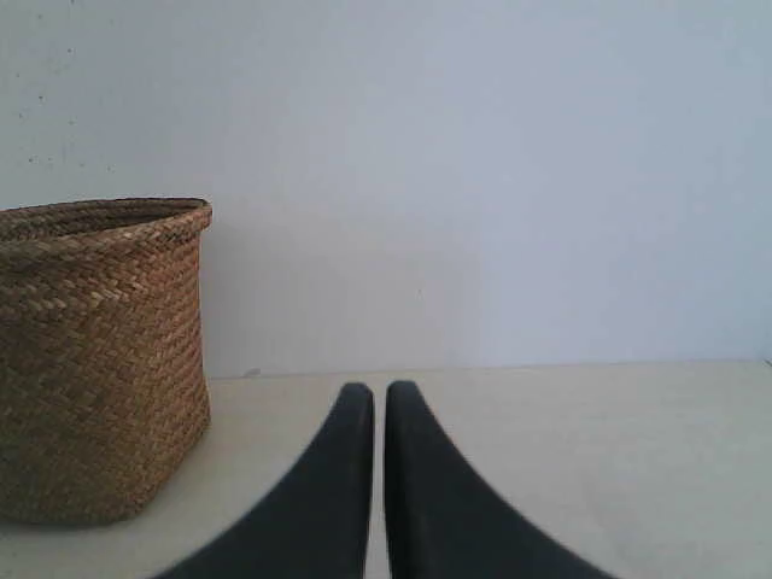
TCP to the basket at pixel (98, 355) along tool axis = 30.4 cm.
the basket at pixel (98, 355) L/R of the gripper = Left.
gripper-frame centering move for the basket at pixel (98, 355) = 21.3 cm left, 15.2 cm down.
